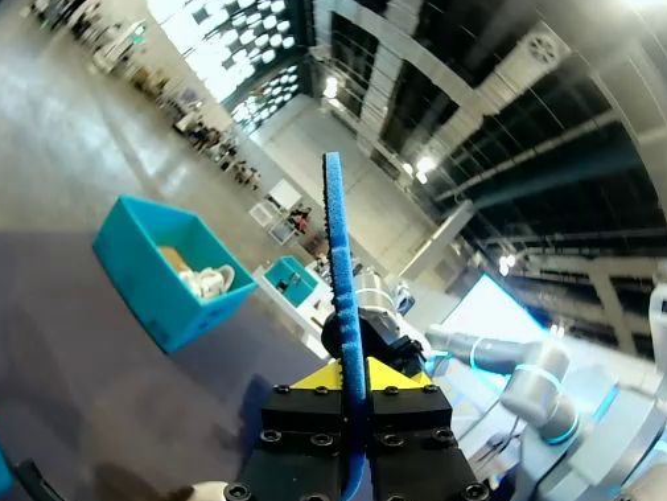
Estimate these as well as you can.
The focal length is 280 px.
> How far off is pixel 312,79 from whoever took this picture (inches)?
317.9
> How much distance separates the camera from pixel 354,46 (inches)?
227.9
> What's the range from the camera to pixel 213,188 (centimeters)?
553.5
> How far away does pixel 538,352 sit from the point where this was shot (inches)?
17.3
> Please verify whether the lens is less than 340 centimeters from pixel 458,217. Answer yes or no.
no
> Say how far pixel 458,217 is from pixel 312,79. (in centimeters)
645.3
